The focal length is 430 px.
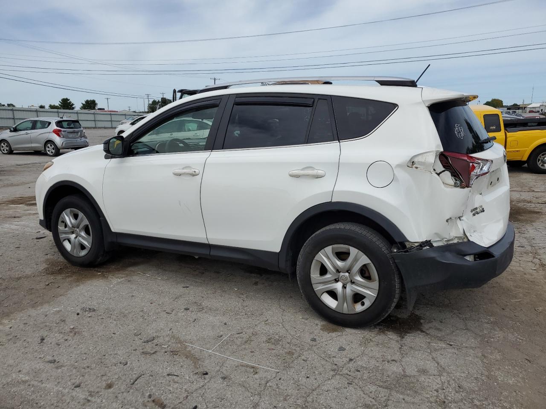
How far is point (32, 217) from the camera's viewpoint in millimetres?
7000

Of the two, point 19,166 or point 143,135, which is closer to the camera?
point 143,135

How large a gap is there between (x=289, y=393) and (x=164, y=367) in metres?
0.83

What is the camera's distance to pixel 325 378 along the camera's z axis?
2645mm

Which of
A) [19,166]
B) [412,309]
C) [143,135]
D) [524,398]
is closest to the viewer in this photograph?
[524,398]

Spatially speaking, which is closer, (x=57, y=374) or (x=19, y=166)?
(x=57, y=374)

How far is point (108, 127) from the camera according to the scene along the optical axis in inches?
2279

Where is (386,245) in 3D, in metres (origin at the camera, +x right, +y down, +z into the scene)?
(0.80, 0.29, 3.02)

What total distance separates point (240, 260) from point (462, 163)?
1.89 meters

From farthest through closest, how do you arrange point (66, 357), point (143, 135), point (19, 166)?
point (19, 166)
point (143, 135)
point (66, 357)

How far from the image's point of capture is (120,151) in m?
4.14

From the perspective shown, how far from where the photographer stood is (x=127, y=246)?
169 inches

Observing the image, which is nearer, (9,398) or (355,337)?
(9,398)

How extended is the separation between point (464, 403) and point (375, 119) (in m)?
1.91

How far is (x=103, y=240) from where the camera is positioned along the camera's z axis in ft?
14.5

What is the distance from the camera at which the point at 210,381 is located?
2.62m

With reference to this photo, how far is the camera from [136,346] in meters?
3.01

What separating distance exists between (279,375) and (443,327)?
1411mm

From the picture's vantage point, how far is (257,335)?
3170mm

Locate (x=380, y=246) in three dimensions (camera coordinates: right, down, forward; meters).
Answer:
(0.75, 0.29, 2.99)

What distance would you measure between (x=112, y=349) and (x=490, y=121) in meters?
10.2

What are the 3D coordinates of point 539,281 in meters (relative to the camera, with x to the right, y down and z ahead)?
(2.59, 0.75, 4.17)

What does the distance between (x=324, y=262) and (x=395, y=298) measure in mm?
558
